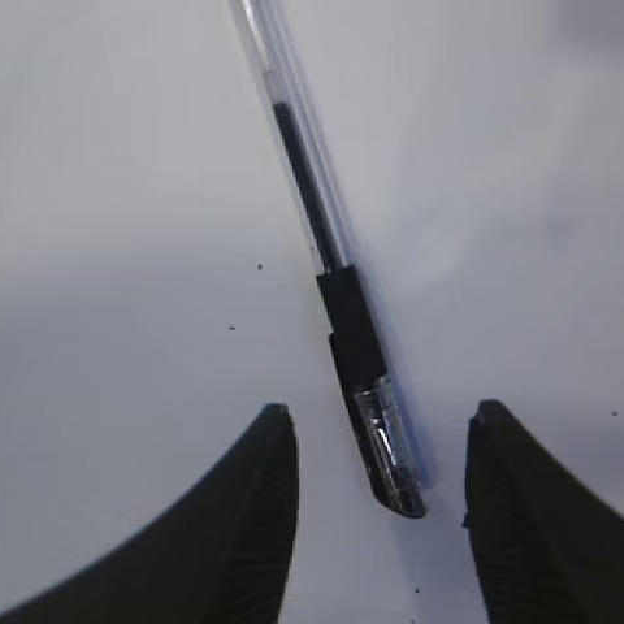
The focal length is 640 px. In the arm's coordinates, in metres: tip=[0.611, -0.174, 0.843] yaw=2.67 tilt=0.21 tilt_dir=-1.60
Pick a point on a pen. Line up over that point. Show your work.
Pen: at (364, 377)
Going straight down, the gripper lands at: (391, 341)
Offset right in the picture ≈ -0.006 m
Offset up in the picture ≈ -0.006 m
Picture right, in the arm's axes = (cos(yaw), sin(yaw)) = (cos(2.67), sin(2.67)) = (-0.891, 0.454)
Picture up, in the arm's axes = (-sin(yaw), cos(yaw)) = (-0.454, -0.891)
Move = offset right × picture right + offset up × picture up = -0.006 × (-0.891, 0.454) + (-0.006) × (-0.454, -0.891) = (0.008, 0.003) m
New position = tip + move = (0.611, -0.174) + (0.008, 0.003) = (0.619, -0.171) m
Distance to move = √(0.008² + 0.003²) = 0.009 m
Lined up before moving (within 0.02 m)? 0.009 < 0.02, so yes
